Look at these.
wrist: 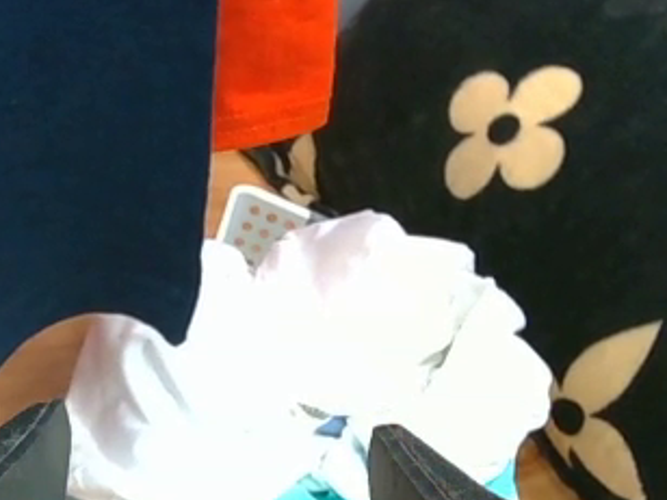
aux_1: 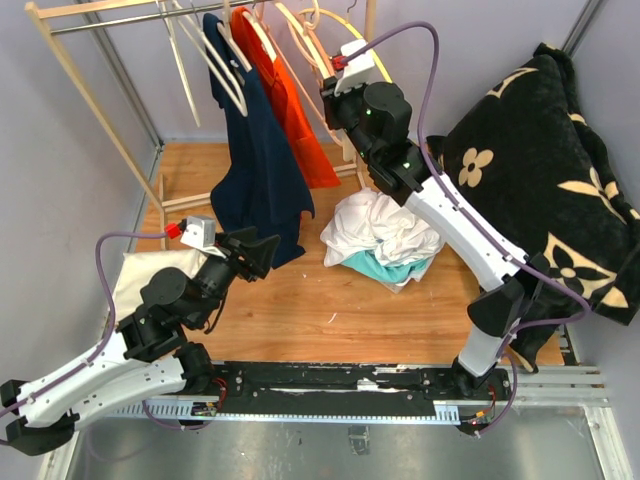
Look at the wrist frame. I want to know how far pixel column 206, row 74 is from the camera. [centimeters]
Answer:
24.6 cm
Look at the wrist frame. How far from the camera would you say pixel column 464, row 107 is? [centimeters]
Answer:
68.5 cm
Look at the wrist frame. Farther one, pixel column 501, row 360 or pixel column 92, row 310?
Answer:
pixel column 501, row 360
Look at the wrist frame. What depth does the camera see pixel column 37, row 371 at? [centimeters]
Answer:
54.0 cm
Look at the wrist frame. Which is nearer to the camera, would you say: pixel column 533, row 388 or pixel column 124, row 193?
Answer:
pixel column 124, row 193
